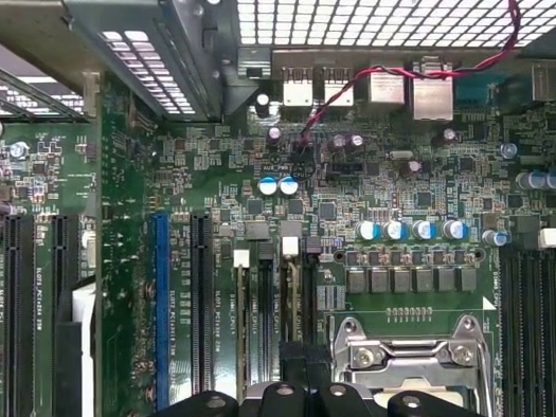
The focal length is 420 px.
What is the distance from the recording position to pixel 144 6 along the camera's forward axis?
8.7 cm

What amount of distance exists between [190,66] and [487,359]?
0.18 meters

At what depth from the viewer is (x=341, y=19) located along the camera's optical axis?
5.40 inches

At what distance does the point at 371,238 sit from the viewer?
0.616 ft

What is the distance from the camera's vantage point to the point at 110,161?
5.10 inches

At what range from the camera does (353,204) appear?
0.644 ft

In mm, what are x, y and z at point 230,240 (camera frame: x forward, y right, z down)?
(193, -22, 15)

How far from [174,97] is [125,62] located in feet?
0.13

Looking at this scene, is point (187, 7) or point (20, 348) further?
point (20, 348)

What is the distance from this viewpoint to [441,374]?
0.19 meters

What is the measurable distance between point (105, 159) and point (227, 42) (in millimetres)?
64

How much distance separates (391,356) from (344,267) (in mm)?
45

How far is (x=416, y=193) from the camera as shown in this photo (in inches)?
7.78

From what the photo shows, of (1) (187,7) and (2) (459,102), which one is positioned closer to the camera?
(1) (187,7)

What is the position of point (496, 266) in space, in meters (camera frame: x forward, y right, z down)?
(0.198, 0.103, 0.027)

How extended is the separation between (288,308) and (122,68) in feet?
0.40

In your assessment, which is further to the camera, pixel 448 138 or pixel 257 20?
pixel 448 138

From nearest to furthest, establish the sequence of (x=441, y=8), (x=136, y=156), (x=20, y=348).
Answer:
1. (x=441, y=8)
2. (x=136, y=156)
3. (x=20, y=348)

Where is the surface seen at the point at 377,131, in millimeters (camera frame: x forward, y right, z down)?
(197, 47, -36)

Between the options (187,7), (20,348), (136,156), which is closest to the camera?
(187,7)

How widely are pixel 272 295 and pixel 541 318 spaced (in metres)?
0.13

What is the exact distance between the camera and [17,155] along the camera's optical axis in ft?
0.62

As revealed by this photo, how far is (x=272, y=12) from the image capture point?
0.13m
